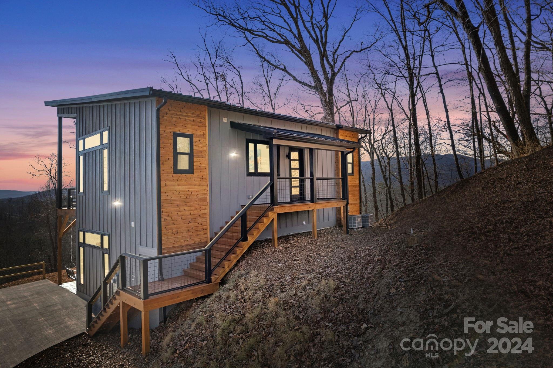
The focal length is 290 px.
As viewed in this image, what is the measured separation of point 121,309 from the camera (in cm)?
738

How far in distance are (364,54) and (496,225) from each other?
1811cm

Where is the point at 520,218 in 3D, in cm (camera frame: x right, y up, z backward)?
(568, -80, -664)

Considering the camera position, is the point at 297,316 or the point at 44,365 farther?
the point at 44,365

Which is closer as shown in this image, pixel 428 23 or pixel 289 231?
pixel 289 231

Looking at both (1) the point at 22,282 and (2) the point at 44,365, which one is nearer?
(2) the point at 44,365

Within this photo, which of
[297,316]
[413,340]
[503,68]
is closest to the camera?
[413,340]

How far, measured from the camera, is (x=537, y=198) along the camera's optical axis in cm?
720

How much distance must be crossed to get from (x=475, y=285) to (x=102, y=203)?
11263 millimetres

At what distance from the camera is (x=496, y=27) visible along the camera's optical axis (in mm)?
10711

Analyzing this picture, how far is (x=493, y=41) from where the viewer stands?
11.4 metres

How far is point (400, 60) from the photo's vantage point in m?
17.8

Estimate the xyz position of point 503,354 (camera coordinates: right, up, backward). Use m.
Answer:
(2.91, -2.18, -3.66)

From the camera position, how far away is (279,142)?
31.5 ft

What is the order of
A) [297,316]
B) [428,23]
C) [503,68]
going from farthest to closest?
[428,23], [503,68], [297,316]

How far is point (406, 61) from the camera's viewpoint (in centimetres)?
1722

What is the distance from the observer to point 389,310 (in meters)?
4.96

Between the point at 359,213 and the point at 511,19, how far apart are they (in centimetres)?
1056

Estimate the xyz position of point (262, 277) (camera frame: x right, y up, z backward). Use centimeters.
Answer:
(-37, -250, -761)

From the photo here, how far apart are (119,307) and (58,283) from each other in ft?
28.5

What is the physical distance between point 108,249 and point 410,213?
11.8m

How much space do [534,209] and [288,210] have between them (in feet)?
21.4

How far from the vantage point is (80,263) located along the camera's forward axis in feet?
38.5
